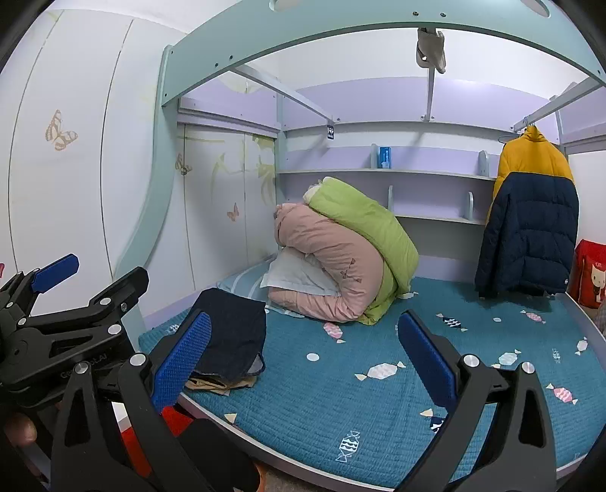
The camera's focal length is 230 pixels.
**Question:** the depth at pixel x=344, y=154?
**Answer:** approximately 1293 mm

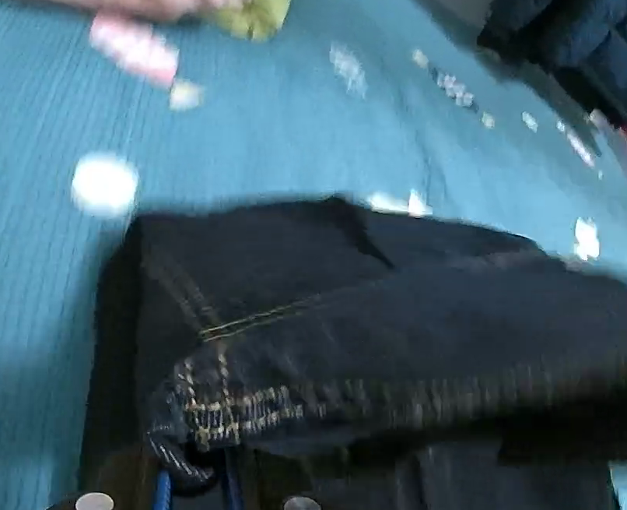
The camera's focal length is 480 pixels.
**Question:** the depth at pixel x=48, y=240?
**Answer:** approximately 233 mm

